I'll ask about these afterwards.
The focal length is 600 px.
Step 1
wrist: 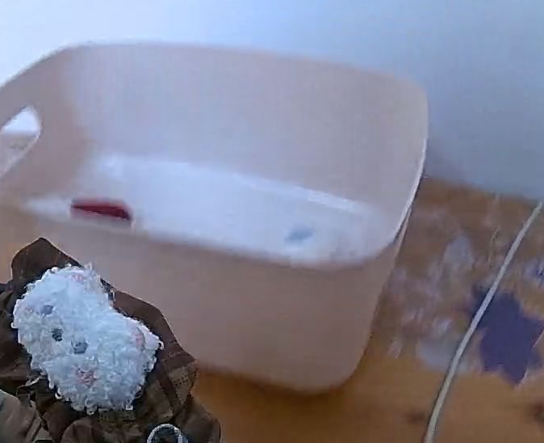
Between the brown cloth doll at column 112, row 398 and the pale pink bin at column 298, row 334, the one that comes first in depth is the brown cloth doll.
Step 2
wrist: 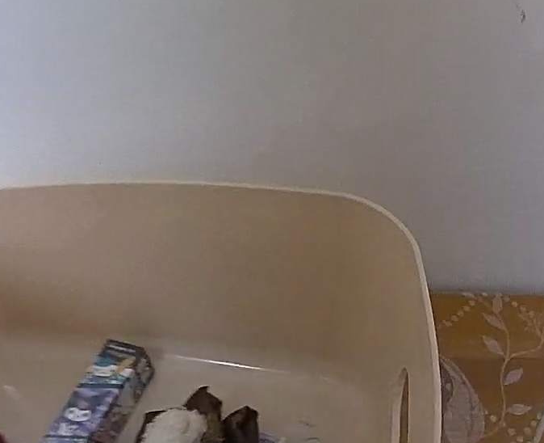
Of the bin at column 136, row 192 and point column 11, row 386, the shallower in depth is the bin at column 136, row 192.
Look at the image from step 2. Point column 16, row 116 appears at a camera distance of 11.8 inches.
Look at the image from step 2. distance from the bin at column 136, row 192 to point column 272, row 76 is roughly 3.4 inches
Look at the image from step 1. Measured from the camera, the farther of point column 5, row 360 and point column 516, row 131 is point column 516, row 131.
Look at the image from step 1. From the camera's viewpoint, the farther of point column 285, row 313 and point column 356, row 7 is point column 356, row 7.
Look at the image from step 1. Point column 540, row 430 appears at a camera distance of 12.6 inches.
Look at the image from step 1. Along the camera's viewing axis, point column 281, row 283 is 10.7 inches out.
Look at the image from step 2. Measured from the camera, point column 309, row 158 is 12.3 inches away.
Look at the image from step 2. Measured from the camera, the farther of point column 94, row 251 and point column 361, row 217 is point column 94, row 251.
